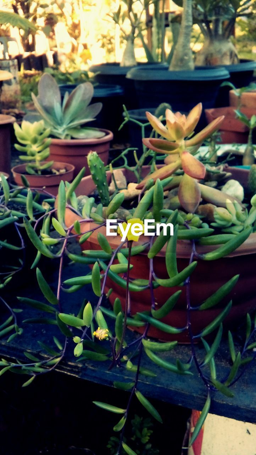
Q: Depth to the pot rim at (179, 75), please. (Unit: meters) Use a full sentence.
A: The distance between the lens and the pot rim at (179, 75) is 1.88 meters.
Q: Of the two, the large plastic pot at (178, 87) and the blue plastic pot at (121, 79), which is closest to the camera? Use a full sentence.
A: Of the large plastic pot at (178, 87) and the blue plastic pot at (121, 79), the camera is closer to the large plastic pot.
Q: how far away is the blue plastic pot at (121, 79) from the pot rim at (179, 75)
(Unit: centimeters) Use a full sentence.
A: The Euclidean distance from the pot rim at (179, 75) to the blue plastic pot at (121, 79) measures 52 centimeters.
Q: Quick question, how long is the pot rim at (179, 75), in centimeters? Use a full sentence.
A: The maximum extent of the pot rim at (179, 75) is roughly 30 centimeters.
